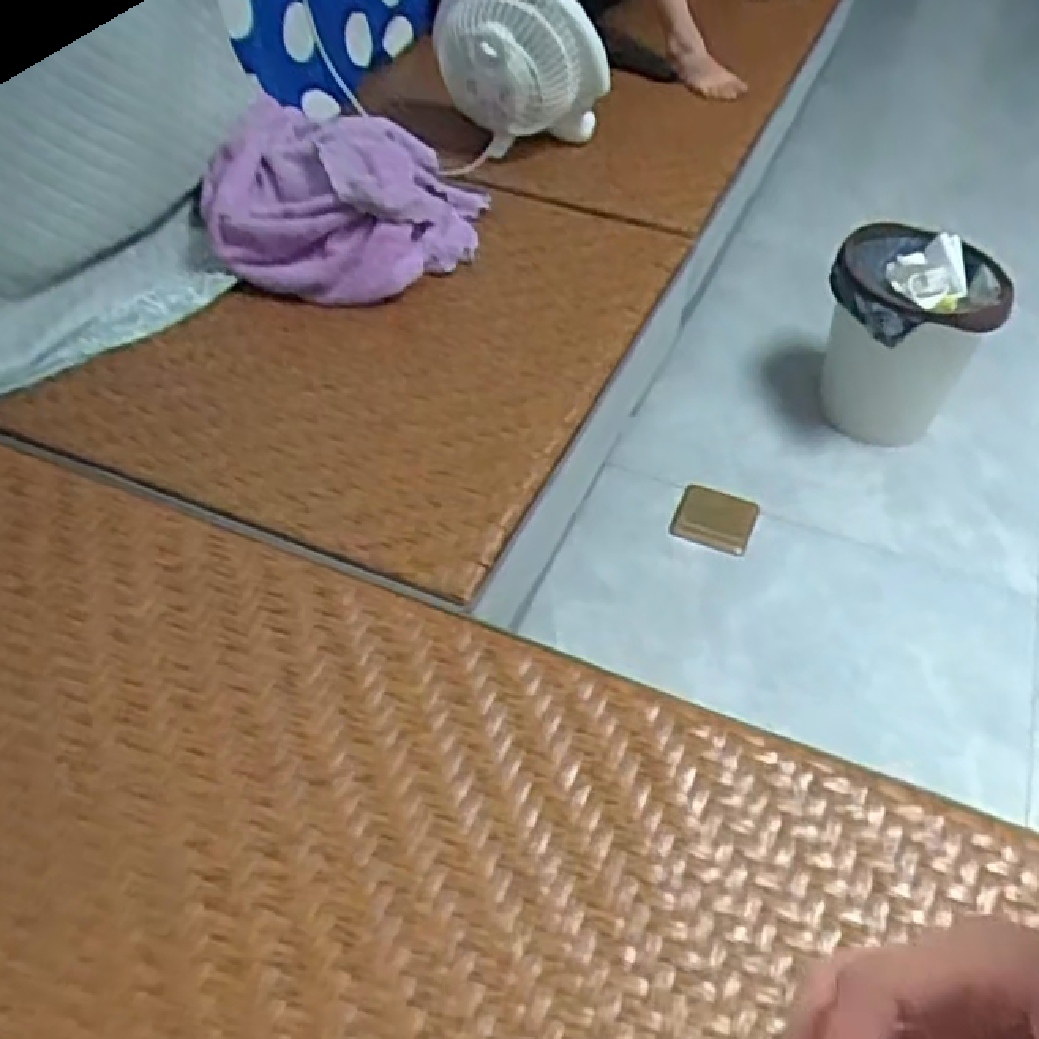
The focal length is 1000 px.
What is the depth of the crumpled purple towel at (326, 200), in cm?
121.9
